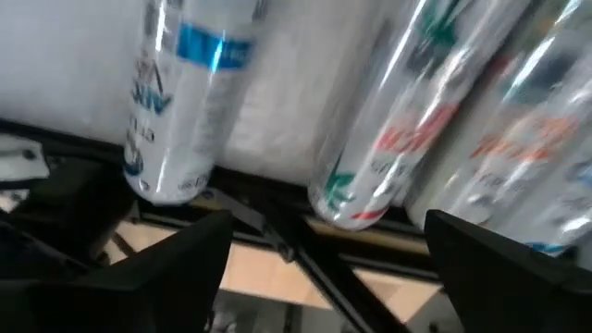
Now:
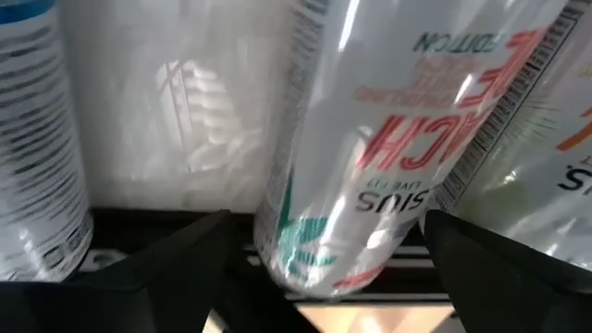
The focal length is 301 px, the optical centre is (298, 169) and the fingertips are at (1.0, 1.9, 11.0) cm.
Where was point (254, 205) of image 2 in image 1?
[306, 178]
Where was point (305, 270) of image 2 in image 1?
[338, 205]
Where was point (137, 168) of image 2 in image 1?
[240, 144]
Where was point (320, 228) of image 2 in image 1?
[351, 179]
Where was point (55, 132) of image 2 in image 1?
[225, 120]
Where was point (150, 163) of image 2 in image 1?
[247, 142]
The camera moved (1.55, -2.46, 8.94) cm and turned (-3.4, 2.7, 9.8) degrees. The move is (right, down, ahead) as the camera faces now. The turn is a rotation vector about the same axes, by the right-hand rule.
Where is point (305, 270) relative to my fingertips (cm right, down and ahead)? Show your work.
Same point in image 1: (338, 205)
Lens distortion: small
Corrected for the turn = (338, 205) rotated by (3.4, -2.7, -9.8) degrees = (328, 181)
Disparity in y = 181 - 270 = -89 px
Pixels from centre = 181 - 169 = 12 px
Depth = (focal length × move down - pixels from centre × move ahead) / disparity = (301 × (-2.46) - 12 × 8.94) / (-89) = (-740.46 - 107.28) / (-89) = -847.74 / (-89) = 9.5 cm
Right of the camera = (x - centre x) × depth / focal length = (305 - 298) × 9.5 / 301 = 0.2 cm
Down from the camera = (y - centre y) × depth / focal length = (270 - 169) × 9.5 / 301 = 3.2 cm
From the fingertips = (right, down, depth) - fingertips = (0.2, 3.2, 9.5) - (1.0, 1.9, 11.0) = (-0.8, 1.3, -1.5) cm
Is that point where the fingertips would close? yes
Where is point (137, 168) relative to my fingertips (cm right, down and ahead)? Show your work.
Same point in image 1: (240, 144)
Lens distortion: small
Corrected for the turn = (240, 144) rotated by (3.4, -2.7, -9.8) degrees = (220, 137)
Disparity in x = 220 - 137 = 83 px
Pixels from centre = 220 - 298 = -78 px
Depth = (focal length × move right - pixels from centre × move ahead) / disparity = (301 × 1.55 - (-78) × 8.94) / 83 = (466.55 - (-697.32)) / 83 = 1163.87 / 83 = 14.0 cm
Right of the camera = (x - centre x) × depth / focal length = (137 - 298) × 14.0 / 301 = -7.5 cm
Down from the camera = (y - centre y) × depth / focal length = (168 - 169) × 14.0 / 301 = 0.0 cm
From the fingertips = (right, down, depth) - fingertips = (-7.5, 0.0, 14.0) - (1.0, 1.9, 11.0) = (-8.5, -1.9, 3.0) cm
Is that point where the fingertips would close? no
